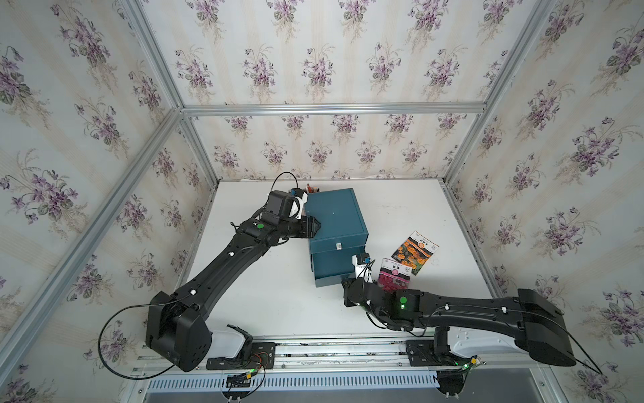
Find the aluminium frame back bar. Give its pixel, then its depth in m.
(284, 107), 0.969 m
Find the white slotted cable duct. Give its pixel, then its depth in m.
(421, 378), 0.714 m
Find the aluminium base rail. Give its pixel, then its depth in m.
(326, 353), 0.763 m
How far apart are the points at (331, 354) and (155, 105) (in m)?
1.003
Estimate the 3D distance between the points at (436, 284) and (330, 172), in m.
0.680
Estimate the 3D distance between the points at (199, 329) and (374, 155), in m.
0.993
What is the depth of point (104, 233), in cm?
59.8
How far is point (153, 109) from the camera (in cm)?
82.5
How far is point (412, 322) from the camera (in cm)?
53.7
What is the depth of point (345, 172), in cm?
124.0
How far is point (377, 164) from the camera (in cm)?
121.1
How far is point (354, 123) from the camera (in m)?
1.052
